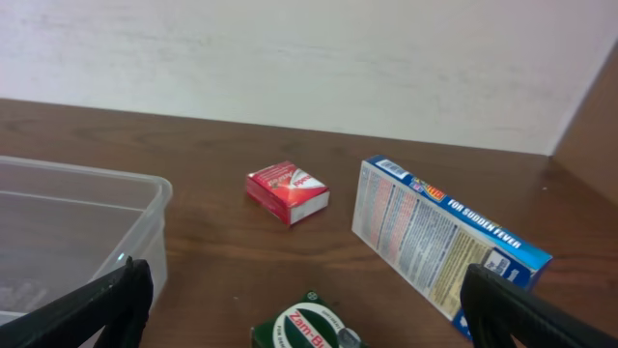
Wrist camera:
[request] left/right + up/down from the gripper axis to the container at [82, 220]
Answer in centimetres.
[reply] left: 20 centimetres and down: 8 centimetres
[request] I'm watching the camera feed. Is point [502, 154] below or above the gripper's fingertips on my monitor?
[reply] above
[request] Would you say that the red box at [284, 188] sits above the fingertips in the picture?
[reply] yep
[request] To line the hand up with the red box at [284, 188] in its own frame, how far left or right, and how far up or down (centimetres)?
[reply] left: 3 centimetres and down: 10 centimetres
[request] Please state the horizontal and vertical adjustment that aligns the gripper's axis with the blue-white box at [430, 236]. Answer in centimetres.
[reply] right: 11 centimetres and down: 9 centimetres
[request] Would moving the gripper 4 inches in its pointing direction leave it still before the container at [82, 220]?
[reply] yep
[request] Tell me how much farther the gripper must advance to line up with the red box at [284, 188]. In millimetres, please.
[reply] about 261 millimetres
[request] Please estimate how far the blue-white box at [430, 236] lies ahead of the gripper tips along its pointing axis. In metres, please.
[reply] about 0.16 metres
